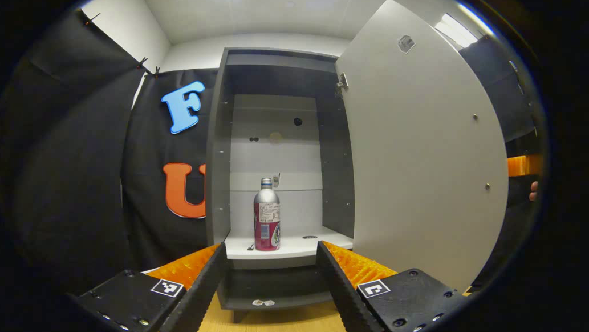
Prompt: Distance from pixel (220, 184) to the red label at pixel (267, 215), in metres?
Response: 0.155

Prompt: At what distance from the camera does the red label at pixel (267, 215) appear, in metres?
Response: 0.382

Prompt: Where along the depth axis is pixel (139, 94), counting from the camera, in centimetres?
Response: 69.5

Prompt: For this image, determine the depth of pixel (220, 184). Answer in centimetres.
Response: 43.6

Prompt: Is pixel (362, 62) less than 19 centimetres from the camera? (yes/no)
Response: no

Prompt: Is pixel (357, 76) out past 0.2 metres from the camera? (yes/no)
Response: yes

